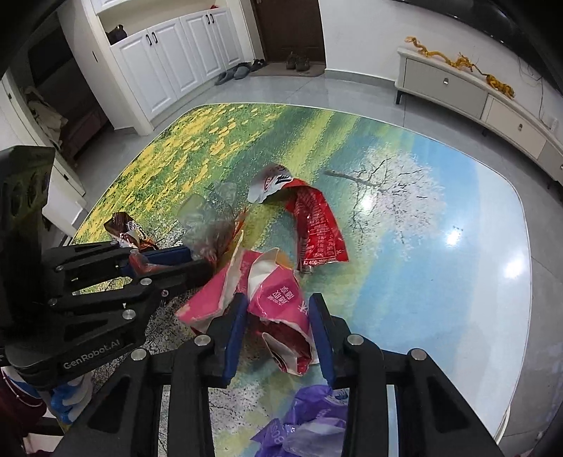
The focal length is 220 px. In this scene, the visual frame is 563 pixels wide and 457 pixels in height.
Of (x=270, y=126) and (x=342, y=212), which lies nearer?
(x=342, y=212)

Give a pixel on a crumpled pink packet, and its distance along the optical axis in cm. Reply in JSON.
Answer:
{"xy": [282, 302], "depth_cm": 11.3}

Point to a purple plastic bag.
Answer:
[310, 422]

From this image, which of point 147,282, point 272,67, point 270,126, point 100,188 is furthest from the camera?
point 272,67

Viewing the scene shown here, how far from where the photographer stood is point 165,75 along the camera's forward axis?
1234 millimetres

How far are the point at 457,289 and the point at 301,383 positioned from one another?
0.134 m

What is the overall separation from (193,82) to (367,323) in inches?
90.46

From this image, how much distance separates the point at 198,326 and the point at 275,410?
2.93 inches

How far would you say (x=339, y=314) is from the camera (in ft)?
0.442

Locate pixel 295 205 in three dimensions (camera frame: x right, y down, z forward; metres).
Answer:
(0.014, -0.032, 0.171)

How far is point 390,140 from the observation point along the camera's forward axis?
8.18 inches

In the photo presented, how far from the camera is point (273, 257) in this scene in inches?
5.21

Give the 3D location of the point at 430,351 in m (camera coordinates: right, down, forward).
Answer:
(0.104, 0.072, 0.107)

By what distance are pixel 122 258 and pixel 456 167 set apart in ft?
1.096

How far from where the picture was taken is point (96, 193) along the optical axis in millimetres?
1179

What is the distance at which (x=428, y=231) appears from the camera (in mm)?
149

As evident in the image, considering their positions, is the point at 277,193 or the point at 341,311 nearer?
the point at 341,311

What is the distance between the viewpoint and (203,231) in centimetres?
15.4

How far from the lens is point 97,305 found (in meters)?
0.074
